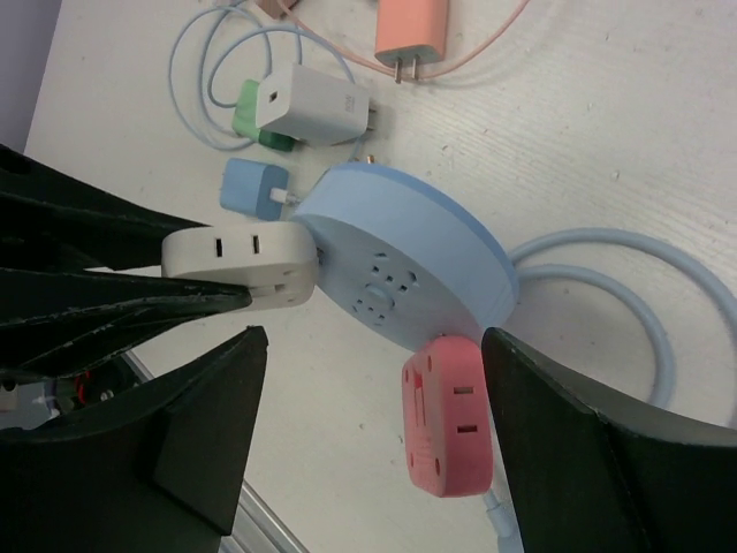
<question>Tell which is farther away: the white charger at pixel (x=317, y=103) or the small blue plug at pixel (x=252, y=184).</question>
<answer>The small blue plug, I'd say.</answer>
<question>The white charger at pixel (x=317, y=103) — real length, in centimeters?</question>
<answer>About 7.5 centimeters, I think.</answer>
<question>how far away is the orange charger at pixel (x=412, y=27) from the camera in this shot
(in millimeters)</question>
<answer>It's roughly 269 millimeters from the lens.</answer>
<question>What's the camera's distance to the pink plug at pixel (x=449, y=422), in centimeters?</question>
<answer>Approximately 15.4 centimeters.</answer>
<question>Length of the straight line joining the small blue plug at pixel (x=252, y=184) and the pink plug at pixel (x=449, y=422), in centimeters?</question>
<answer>Roughly 24.5 centimeters.</answer>
